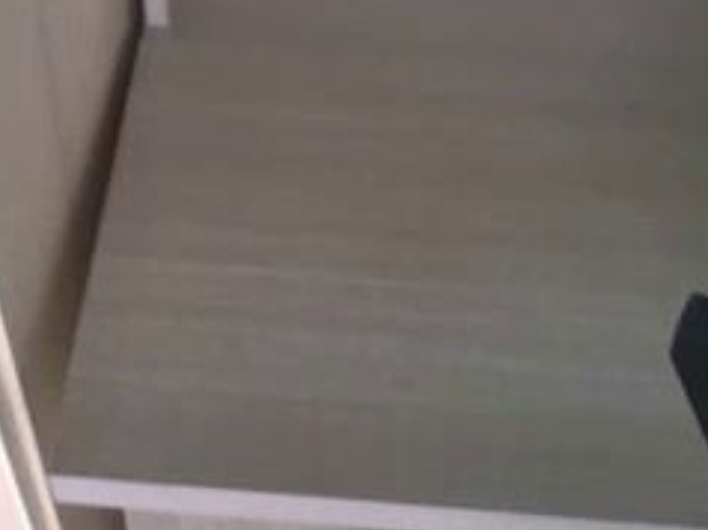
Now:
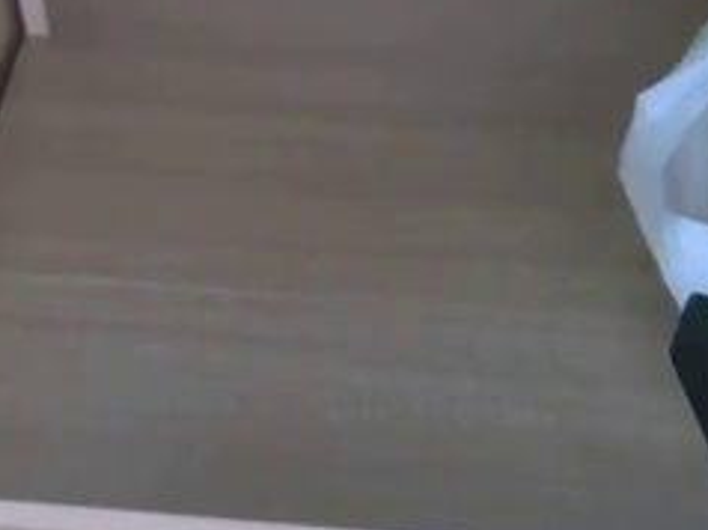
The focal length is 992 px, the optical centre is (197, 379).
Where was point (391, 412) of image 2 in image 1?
[547, 402]
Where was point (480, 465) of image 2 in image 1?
[640, 455]
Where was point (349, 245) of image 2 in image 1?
[489, 237]
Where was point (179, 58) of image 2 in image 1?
[302, 50]
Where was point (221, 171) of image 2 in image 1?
[355, 162]
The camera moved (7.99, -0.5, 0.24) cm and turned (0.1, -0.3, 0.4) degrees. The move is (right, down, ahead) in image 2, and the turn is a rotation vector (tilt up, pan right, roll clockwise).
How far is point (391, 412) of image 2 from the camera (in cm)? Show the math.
Match in image 1: (547, 402)
Lens distortion: small
Corrected for the turn = (547, 402) rotated by (-0.1, 0.3, -0.4) degrees = (553, 401)
Parallax in x = 553 - 391 = 162 px
Pixels from centre = 553 - 197 = 356 px
Depth = (focal length * move right - pixels from centre * move ahead) / parallax = (992 * 7.99 - 356 * 0.24) / 162 = (7926.08 - 85.44) / 162 = 7840.64 / 162 = 48.4 cm
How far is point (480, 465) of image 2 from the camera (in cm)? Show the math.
Match in image 1: (640, 455)
Lens distortion: small
Corrected for the turn = (640, 455) rotated by (-0.1, 0.3, -0.4) degrees = (647, 454)
Parallax in x = 647 - 480 = 167 px
Pixels from centre = 647 - 197 = 450 px
Depth = (focal length * move right - pixels from centre * move ahead) / parallax = (992 * 7.99 - 450 * 0.24) / 167 = (7926.08 - 108) / 167 = 7818.08 / 167 = 46.8 cm
